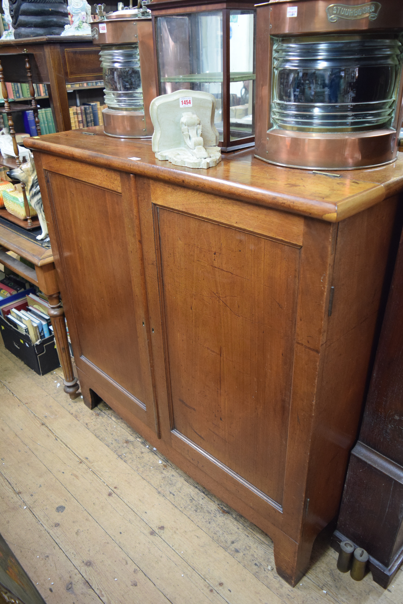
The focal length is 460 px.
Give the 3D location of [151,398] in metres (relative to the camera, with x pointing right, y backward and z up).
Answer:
(-0.17, -1.55, -0.33)

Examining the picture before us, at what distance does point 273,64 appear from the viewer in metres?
1.00

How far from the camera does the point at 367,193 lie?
0.82 m

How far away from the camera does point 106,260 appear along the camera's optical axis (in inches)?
58.1

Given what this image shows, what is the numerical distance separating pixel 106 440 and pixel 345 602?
1.02 meters

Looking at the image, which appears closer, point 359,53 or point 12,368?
point 359,53

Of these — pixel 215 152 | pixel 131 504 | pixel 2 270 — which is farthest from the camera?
pixel 2 270

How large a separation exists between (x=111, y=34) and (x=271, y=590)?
1692 millimetres

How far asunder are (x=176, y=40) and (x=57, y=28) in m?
1.22

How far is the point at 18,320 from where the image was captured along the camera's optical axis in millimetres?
2234

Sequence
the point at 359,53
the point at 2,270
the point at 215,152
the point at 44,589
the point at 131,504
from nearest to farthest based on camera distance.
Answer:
the point at 359,53 → the point at 215,152 → the point at 44,589 → the point at 131,504 → the point at 2,270

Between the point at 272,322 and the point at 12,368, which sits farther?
the point at 12,368

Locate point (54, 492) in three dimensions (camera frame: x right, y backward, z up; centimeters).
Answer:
(-53, -165, -69)

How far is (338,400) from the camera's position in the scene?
1.11 m

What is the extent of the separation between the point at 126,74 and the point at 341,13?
0.76 meters

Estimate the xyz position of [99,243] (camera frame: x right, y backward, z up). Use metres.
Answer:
(-0.33, -1.47, 0.19)

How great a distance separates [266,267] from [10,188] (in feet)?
5.52

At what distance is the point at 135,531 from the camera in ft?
4.94

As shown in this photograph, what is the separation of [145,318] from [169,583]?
30.9 inches

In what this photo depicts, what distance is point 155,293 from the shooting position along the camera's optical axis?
1309mm

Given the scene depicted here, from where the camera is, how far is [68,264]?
170 centimetres

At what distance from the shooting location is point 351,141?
0.94 meters
